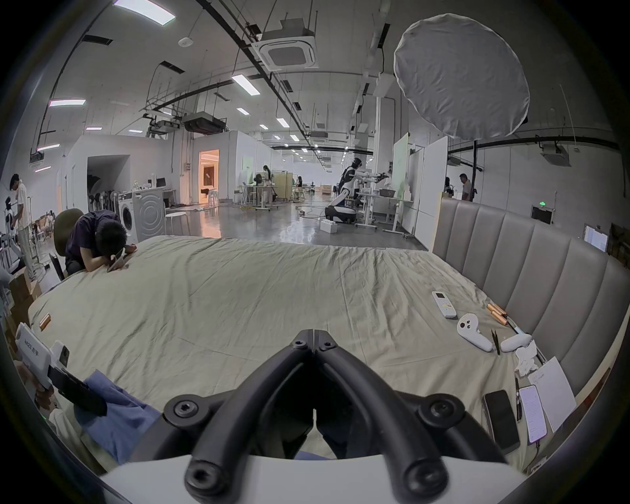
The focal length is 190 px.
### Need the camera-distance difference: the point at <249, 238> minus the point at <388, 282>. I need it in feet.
About 7.3ft.

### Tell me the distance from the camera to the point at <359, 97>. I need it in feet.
About 16.0ft.

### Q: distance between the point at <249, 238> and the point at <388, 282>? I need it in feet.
About 8.6ft.

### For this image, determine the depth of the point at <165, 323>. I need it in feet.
About 1.2ft.

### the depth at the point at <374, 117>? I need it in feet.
About 17.7ft.

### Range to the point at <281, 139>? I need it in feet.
About 22.1ft.

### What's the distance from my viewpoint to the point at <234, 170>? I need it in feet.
About 20.4ft.

